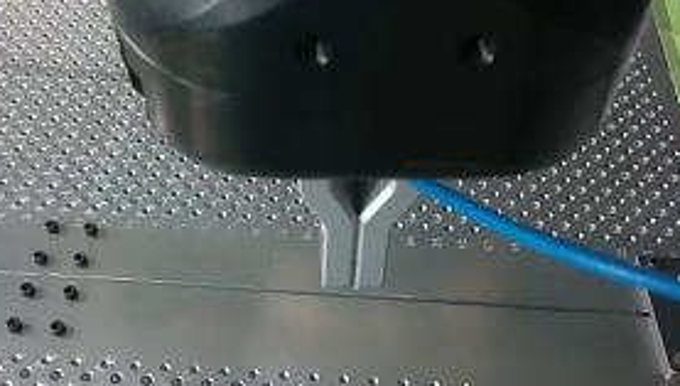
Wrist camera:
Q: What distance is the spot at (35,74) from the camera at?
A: 69 centimetres
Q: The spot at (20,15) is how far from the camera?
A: 75 centimetres
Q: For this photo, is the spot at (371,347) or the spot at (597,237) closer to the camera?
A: the spot at (371,347)
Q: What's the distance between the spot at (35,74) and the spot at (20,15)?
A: 10 centimetres
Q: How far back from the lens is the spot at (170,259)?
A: 55 centimetres
